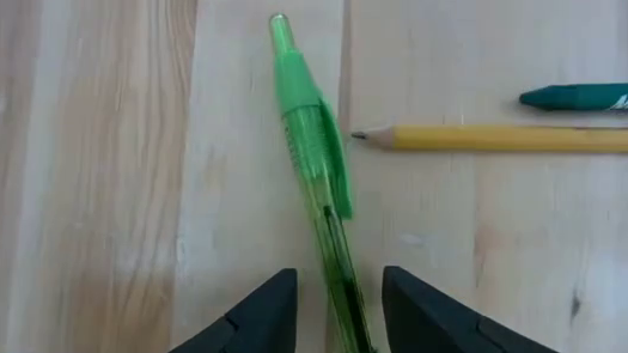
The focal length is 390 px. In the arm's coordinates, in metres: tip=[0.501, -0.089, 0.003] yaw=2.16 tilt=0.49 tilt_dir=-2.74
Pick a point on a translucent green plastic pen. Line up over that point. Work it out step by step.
Translucent green plastic pen: pixel (322, 193)
Spot straight below the gripper: (342, 286)
Error right in the image ≈ -0.007 m
Error up in the image ≈ 0.026 m
Image right, in the arm's axes = (cos(yaw), sin(yaw)) = (cos(2.16), sin(2.16)) = (-0.556, 0.831)
Image up, in the arm's axes = (-sin(yaw), cos(yaw)) = (-0.831, -0.556)
Move = error right × image right + error up × image up = -0.007 × (-0.556, 0.831) + 0.026 × (-0.831, -0.556) = (-0.018, -0.020) m
New position = tip + move = (0.501, -0.089) + (-0.018, -0.020) = (0.483, -0.109) m
Length of the move = √((-0.018)² + (-0.020)²) = 0.027 m
Already lined up (within 0.02 m)? 0.027 ≥ 0.02, so no
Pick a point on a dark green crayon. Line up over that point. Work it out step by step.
Dark green crayon: pixel (604, 96)
Spot straight below the gripper: (342, 286)
Error right in the image ≈ 0.080 m
Error up in the image ≈ 0.056 m
Image right, in the arm's axes = (cos(yaw), sin(yaw)) = (cos(2.16), sin(2.16)) = (-0.556, 0.831)
Image up, in the arm's axes = (-sin(yaw), cos(yaw)) = (-0.831, -0.556)
Move = error right × image right + error up × image up = 0.080 × (-0.556, 0.831) + 0.056 × (-0.831, -0.556) = (-0.091, 0.035) m
New position = tip + move = (0.501, -0.089) + (-0.091, 0.035) = (0.410, -0.054) m
Length of the move = √((-0.091)² + 0.035²) = 0.097 m
Already lined up (within 0.02 m)? 0.097 ≥ 0.02, so no
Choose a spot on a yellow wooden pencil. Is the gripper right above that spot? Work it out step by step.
Yellow wooden pencil: pixel (519, 140)
Spot straight below the gripper: (342, 286)
Error right in the image ≈ 0.054 m
Error up in the image ≈ 0.043 m
Image right, in the arm's axes = (cos(yaw), sin(yaw)) = (cos(2.16), sin(2.16)) = (-0.556, 0.831)
Image up, in the arm's axes = (-sin(yaw), cos(yaw)) = (-0.831, -0.556)
Move = error right × image right + error up × image up = 0.054 × (-0.556, 0.831) + 0.043 × (-0.831, -0.556) = (-0.066, 0.021) m
New position = tip + move = (0.501, -0.089) + (-0.066, 0.021) = (0.435, -0.068) m
Length of the move = √((-0.066)² + 0.021²) = 0.069 m
Lined up (within 0.02 m)? 0.069 ≥ 0.02, so no
